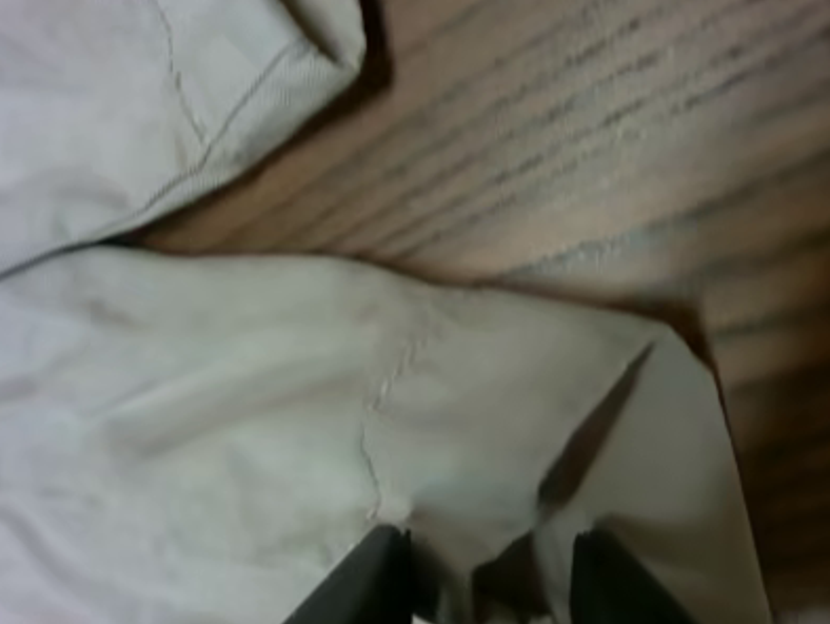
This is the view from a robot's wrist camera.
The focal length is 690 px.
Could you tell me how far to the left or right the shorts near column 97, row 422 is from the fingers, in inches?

Left 3 in

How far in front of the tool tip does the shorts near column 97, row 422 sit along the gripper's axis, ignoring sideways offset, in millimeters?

37 mm

